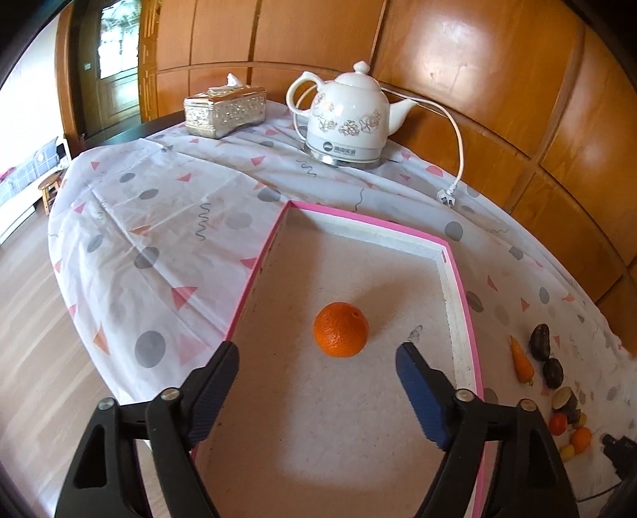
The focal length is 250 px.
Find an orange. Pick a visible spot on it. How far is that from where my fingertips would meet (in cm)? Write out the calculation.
Where the fingertips would meet: pixel (316, 341), depth ≈ 13.1 cm
Orange: pixel (340, 329), depth ≈ 15.4 cm
Forward = object depth - fingertip depth = 15.4 - 13.1 = 2.3 cm
Right of the fingertips ≈ 1.6 cm
Down from the fingertips ≈ -0.1 cm
Distance = √(forward² + right² + down²) = √(2.3² + 1.6² + (-0.1)²) = 2.8 cm
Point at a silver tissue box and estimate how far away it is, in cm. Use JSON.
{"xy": [225, 110], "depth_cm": 39.8}
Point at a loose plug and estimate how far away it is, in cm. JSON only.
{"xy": [446, 196], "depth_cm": 35.6}
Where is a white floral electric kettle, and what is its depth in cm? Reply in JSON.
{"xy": [346, 120], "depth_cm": 33.3}
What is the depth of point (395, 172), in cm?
41.9
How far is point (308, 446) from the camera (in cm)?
13.3
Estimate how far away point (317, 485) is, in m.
0.115
